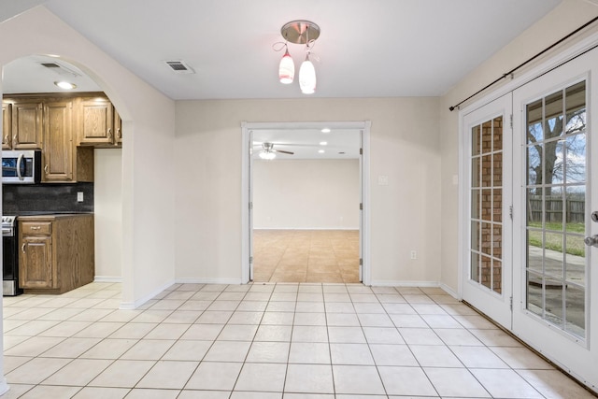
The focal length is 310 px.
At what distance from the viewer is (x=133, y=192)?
3207 mm

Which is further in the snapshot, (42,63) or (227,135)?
(227,135)

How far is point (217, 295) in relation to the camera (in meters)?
3.62

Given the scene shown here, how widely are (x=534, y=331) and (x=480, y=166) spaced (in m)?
1.56

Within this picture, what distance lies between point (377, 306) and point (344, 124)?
7.41ft

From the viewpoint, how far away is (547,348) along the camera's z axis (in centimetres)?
219

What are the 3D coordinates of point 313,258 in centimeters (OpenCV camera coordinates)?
(27, 110, 575)

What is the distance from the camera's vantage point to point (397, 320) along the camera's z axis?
293cm

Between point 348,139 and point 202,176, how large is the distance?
405 cm

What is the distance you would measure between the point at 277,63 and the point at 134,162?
178 cm

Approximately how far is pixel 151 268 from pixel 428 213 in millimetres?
3457

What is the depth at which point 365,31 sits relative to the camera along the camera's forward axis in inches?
95.0

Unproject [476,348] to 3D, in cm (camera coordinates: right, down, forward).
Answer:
(137, 115, 238)

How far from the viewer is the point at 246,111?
4.09m

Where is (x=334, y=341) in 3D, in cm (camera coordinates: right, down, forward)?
(28, 114, 248)

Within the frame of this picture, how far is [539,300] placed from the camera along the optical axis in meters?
2.30

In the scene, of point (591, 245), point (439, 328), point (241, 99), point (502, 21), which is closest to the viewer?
point (591, 245)

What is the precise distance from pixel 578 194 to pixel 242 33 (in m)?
2.60

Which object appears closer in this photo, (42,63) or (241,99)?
(42,63)

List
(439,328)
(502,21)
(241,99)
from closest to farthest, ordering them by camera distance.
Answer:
(502,21), (439,328), (241,99)

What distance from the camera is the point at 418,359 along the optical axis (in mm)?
2219

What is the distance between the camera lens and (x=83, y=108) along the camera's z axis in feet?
12.5
